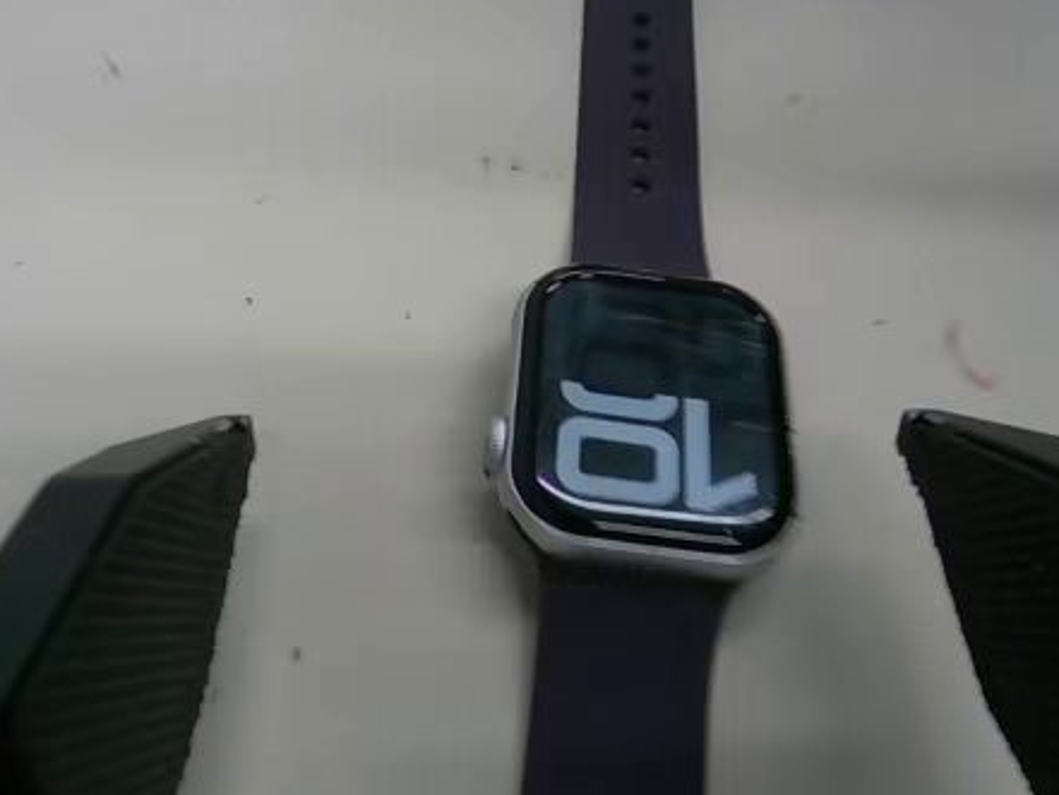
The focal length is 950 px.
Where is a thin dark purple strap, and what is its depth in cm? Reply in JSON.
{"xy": [637, 140], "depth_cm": 16.8}
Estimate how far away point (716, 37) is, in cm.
18.8
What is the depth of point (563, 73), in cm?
17.8
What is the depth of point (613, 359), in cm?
12.0
